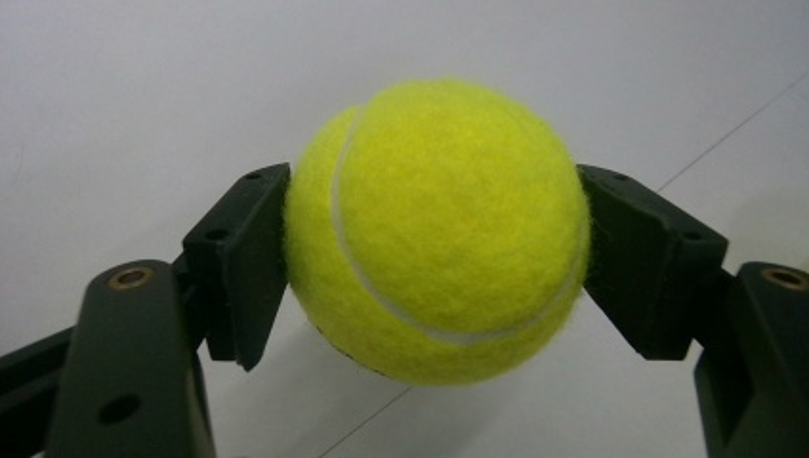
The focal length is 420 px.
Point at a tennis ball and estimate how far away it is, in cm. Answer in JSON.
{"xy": [435, 216], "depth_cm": 7.5}
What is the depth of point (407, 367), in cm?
8.4
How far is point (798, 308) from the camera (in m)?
0.064
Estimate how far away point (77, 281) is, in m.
0.149
